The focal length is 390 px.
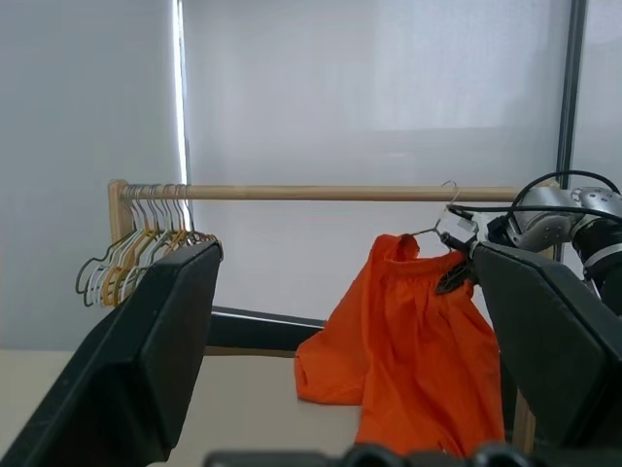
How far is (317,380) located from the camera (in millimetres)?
592

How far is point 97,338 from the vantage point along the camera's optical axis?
0.066 meters

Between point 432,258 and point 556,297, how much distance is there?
1.465ft

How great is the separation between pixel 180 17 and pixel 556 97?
1.150 meters

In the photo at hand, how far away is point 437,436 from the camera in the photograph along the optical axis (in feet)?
1.539

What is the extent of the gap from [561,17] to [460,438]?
1141 millimetres

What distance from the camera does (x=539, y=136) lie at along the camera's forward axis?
1.097m

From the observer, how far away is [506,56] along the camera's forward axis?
3.541 ft

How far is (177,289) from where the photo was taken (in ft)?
0.243

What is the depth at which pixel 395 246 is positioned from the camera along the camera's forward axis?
536mm

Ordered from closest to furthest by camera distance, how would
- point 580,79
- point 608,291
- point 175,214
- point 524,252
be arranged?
point 524,252
point 608,291
point 175,214
point 580,79

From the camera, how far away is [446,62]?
3.640ft

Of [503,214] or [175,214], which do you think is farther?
[175,214]

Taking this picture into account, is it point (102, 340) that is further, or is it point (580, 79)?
point (580, 79)

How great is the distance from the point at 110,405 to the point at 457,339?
1.593ft

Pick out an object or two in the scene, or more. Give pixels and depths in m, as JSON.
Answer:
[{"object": "shorts", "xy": [414, 355], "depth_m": 0.522}, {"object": "wooden rack", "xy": [322, 194], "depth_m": 0.678}]

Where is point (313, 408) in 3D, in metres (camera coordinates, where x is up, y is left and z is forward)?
(-0.256, -0.007, 0.556)

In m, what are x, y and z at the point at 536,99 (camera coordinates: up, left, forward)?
(0.383, -0.655, 1.084)
